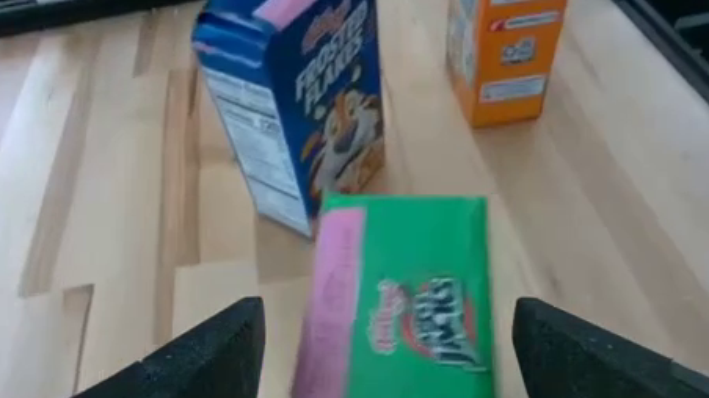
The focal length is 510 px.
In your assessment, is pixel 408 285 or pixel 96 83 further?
pixel 96 83

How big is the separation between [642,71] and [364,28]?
0.210 meters

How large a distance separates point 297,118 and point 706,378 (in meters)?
0.167

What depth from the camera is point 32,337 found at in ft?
0.807

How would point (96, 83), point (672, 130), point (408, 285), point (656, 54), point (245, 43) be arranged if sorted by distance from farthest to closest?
1. point (96, 83)
2. point (656, 54)
3. point (672, 130)
4. point (245, 43)
5. point (408, 285)

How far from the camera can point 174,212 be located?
0.291 meters

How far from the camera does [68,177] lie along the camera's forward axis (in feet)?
1.047

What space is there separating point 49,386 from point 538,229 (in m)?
0.250

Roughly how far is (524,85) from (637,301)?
0.430 ft

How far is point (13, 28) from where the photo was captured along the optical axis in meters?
0.435

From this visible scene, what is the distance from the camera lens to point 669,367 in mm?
73

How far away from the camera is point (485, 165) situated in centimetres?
29.3

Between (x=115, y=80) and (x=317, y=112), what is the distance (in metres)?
0.236

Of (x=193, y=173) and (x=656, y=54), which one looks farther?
(x=656, y=54)

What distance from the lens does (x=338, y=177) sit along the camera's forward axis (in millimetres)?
257

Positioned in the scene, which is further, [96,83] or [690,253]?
[96,83]

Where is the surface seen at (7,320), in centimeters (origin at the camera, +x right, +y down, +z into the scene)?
(-18.0, 6.3, 25.4)

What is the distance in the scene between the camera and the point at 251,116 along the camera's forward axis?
0.698 ft

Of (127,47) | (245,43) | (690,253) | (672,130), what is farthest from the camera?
(127,47)

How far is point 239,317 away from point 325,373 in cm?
2.0

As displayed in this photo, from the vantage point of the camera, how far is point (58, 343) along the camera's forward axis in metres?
0.243

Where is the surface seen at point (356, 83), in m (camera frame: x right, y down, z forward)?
(0.001, -0.053, 0.238)

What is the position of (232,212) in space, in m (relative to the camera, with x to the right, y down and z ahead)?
(-0.069, 0.008, 0.287)
